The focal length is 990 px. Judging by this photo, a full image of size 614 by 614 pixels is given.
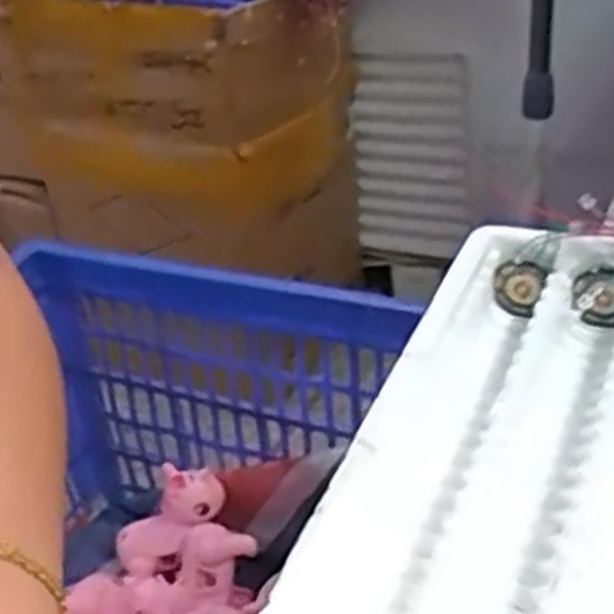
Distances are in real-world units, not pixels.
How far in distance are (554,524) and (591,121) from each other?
41.19 inches

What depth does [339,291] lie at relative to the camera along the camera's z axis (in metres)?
1.015

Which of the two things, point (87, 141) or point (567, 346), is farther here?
point (87, 141)

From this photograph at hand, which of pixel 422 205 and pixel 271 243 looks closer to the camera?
pixel 271 243

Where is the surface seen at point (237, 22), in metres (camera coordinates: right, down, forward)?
(-0.087, -0.358, 1.250)

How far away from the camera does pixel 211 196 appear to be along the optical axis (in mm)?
1374

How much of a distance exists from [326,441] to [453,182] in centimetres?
69.5

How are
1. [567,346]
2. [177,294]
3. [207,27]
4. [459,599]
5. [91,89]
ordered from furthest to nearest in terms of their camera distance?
[91,89] → [207,27] → [177,294] → [567,346] → [459,599]

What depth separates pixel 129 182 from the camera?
1421mm

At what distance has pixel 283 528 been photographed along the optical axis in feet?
3.891

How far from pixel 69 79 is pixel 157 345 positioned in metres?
0.493

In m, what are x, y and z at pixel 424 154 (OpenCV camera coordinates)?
(0.200, -0.260, 1.692)

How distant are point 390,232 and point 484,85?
385 millimetres

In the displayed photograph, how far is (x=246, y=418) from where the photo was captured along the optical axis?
117.1cm

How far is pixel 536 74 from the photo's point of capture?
4.372ft

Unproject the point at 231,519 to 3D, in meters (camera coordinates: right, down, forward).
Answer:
(-0.094, 0.263, 1.211)

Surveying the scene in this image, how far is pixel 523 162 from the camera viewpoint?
1.476 m

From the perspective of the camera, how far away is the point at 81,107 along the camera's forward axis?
1.434m

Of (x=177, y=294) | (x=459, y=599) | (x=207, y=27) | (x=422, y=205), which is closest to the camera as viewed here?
(x=459, y=599)

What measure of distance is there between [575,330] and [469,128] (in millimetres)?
1217

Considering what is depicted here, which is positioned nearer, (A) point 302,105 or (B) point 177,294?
(B) point 177,294

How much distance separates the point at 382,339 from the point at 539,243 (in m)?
0.610

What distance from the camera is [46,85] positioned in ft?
4.758
